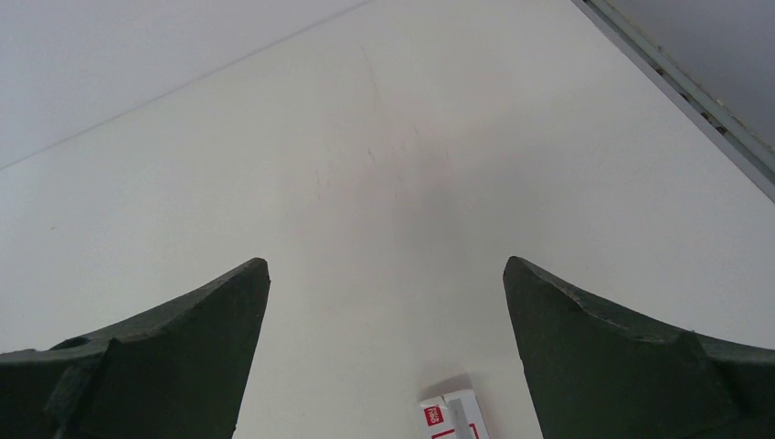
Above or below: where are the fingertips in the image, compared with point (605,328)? In the image, the fingertips are above point (605,328).
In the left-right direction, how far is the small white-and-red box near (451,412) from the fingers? Should be 3.7 cm to the right.
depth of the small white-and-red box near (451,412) Depth: 23.2 cm.
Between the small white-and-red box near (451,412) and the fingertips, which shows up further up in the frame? The fingertips are further up in the frame.
